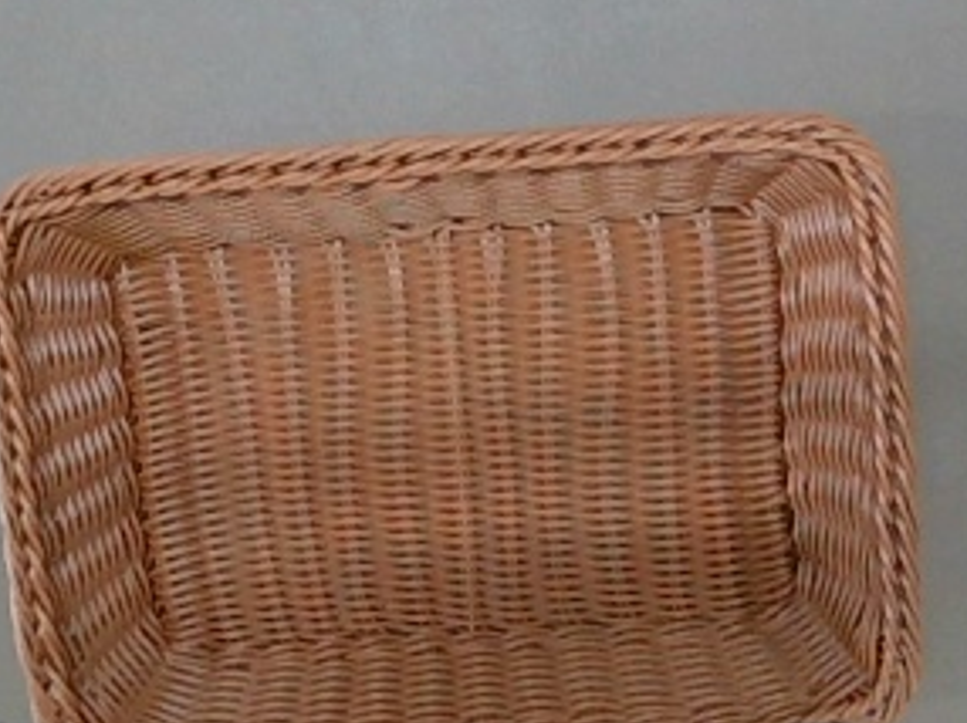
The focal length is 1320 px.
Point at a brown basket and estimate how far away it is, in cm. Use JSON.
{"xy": [417, 451], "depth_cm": 54.7}
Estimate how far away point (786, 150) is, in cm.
47.3
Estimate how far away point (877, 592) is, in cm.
49.3
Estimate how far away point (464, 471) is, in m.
0.547
